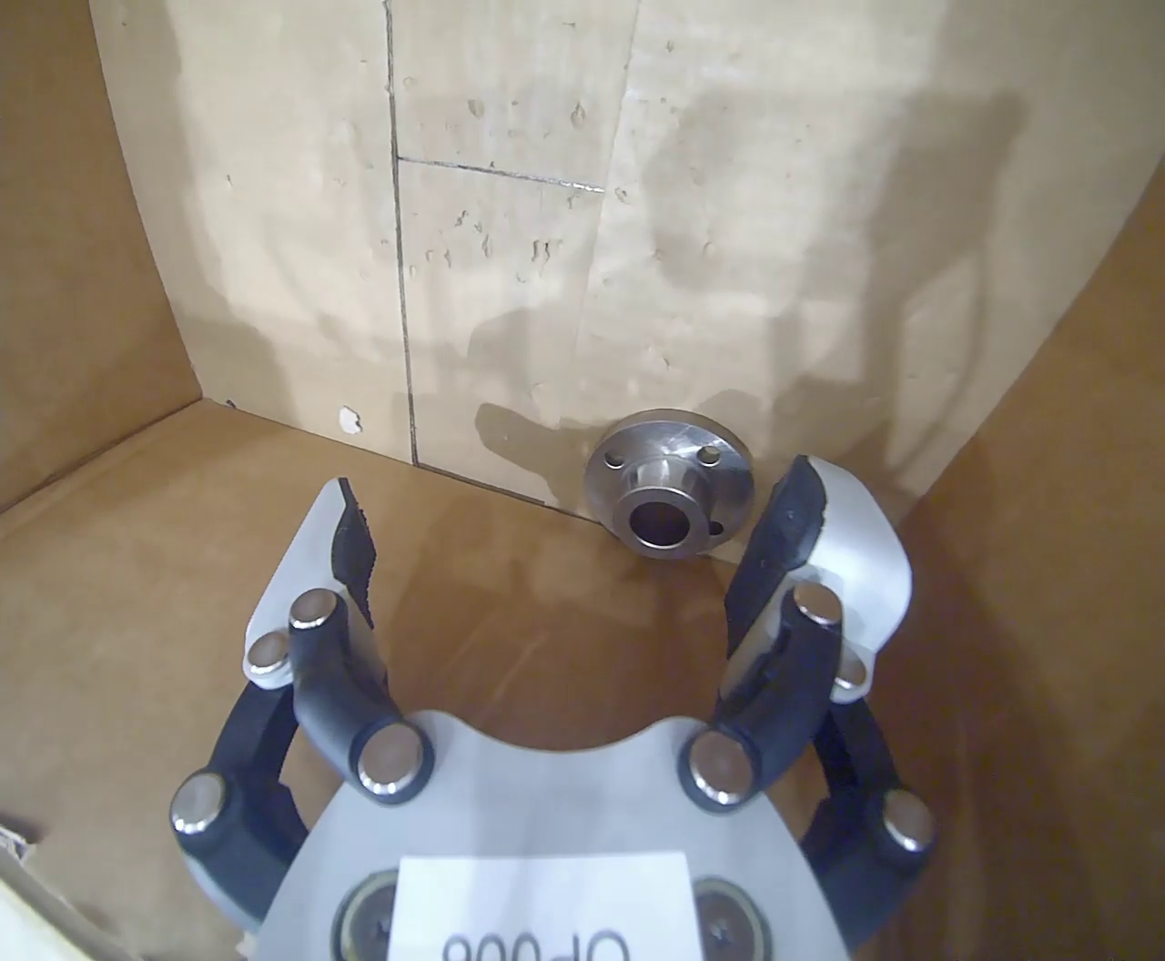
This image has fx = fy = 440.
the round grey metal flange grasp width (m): 0.061
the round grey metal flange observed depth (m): 0.146
